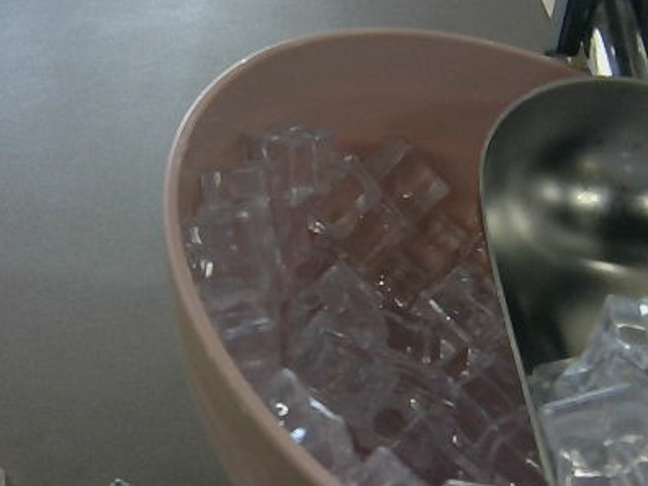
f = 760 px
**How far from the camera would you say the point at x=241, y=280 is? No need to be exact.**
The depth is 22 cm.

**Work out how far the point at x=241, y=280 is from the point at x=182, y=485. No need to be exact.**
Around 8 cm, point to point.

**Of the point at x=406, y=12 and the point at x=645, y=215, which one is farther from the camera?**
The point at x=406, y=12, by depth.

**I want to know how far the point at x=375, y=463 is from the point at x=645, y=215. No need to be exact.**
I'd say 12 cm.

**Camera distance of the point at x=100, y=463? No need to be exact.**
About 25 cm.

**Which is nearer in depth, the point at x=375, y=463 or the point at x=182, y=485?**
That's the point at x=375, y=463.

